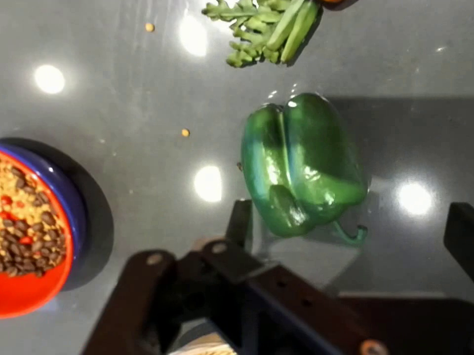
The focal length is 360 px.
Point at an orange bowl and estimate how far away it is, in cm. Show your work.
Position in the image: (5, 299)
Edges: (27, 152), (27, 313)
Apparent span = 313 − 152 = 161 px
Real span ≈ 12.3 cm
Distance from the camera = focal length × real span ÷ apparent span = 360 × 12.3 ÷ 161 = 27.5 cm
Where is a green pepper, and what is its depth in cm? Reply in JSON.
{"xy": [298, 167], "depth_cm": 20.5}
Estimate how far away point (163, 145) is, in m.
0.286
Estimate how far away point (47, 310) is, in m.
0.345
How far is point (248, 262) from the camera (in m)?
0.106
